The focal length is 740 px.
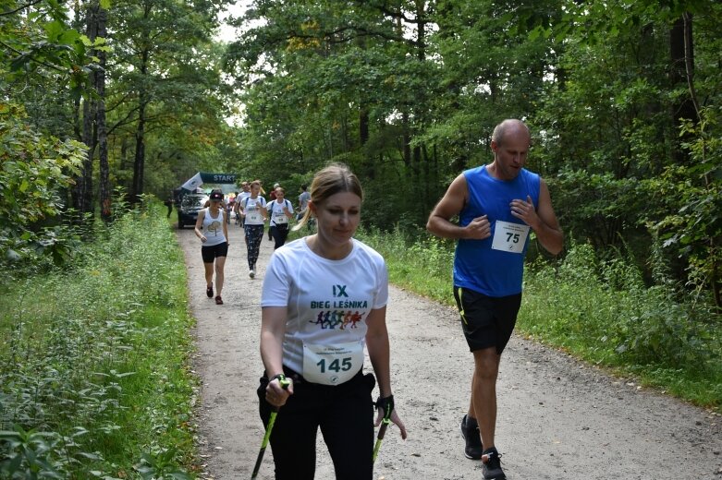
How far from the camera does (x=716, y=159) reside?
23.8ft

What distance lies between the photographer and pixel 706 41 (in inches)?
495

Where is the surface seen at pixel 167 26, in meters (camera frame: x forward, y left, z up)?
(29.72, 7.73, 8.56)

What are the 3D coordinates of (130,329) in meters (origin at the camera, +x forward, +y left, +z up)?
(7.89, 2.45, -0.95)

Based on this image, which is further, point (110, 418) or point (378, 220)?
point (378, 220)

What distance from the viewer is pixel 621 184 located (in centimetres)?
1266

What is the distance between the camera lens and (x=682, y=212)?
740 centimetres

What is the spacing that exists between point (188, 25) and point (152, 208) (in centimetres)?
758

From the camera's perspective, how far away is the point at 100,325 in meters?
7.59

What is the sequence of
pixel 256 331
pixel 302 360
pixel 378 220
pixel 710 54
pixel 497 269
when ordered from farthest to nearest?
pixel 378 220, pixel 710 54, pixel 256 331, pixel 497 269, pixel 302 360

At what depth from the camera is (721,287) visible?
10445 mm

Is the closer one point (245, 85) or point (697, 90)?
point (697, 90)

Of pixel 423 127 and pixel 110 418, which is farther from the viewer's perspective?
pixel 423 127

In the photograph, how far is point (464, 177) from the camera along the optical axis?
4.93 metres

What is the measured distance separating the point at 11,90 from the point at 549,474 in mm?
8101

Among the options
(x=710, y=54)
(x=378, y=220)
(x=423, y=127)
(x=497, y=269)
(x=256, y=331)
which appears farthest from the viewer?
(x=378, y=220)

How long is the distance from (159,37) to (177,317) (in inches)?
900

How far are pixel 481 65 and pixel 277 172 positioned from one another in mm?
22541

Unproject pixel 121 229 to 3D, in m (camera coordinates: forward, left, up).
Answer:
(17.89, 5.77, 0.26)

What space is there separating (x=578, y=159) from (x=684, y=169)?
8.73m

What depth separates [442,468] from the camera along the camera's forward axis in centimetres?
525

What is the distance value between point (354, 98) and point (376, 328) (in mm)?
20736

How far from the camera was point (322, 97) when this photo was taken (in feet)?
76.5
